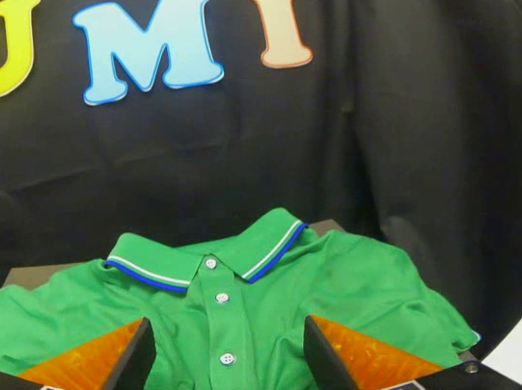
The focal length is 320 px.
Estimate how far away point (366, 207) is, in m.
0.96
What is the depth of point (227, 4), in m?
0.69
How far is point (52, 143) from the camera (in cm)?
67.4
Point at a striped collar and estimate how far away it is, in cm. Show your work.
Pixel: (158, 264)
Edges: (117, 269), (296, 240)
Size in the image = √((296 - 117)² + (269 - 240)²) = 181 px
Actual size ≈ 14.4 cm
Depth = focal length · actual size / size in the image = 320 · 14.4 / 181 = 25.5 cm
